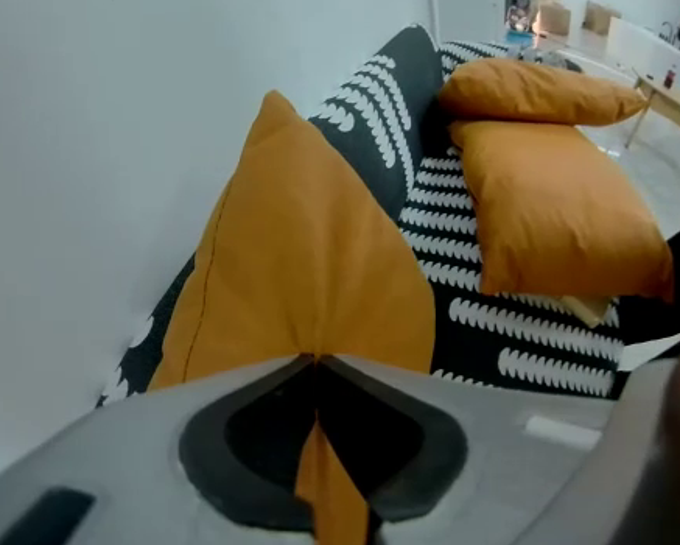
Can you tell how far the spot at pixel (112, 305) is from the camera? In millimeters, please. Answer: 164 millimeters.
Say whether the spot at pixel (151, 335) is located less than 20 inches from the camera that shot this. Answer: Yes.
